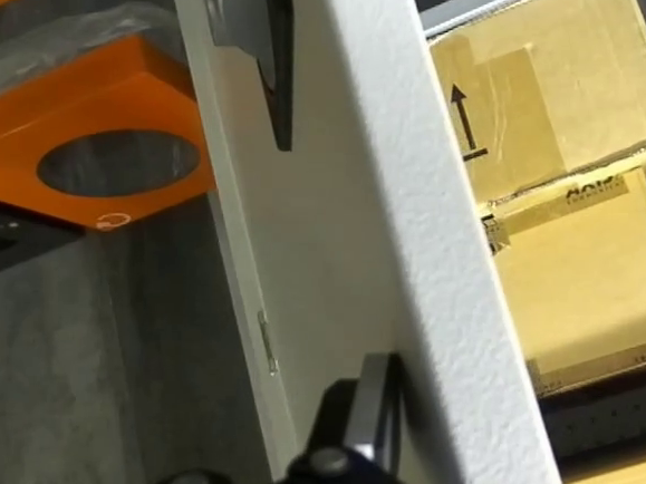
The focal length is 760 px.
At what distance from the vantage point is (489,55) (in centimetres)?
77.6

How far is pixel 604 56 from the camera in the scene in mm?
727

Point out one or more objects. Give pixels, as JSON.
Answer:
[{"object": "open cabinet door", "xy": [426, 209]}]

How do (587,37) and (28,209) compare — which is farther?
(28,209)

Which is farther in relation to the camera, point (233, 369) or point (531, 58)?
point (233, 369)

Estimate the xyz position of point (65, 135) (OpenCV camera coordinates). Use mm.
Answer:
(-288, -120, 950)

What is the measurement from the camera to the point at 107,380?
119.6cm

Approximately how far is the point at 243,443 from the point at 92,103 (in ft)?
1.653

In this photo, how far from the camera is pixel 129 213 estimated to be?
1.214 metres

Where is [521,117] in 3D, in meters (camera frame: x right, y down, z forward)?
(0.199, -0.125, 0.750)

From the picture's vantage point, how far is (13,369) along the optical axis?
4.141ft

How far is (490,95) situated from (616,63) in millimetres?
128

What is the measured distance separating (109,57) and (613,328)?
0.602 metres

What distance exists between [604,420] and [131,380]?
0.697m

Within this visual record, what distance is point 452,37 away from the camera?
0.795 metres

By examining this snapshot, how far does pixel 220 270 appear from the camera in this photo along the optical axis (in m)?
1.176

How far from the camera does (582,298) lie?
28.62 inches

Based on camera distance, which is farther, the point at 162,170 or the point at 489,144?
the point at 162,170
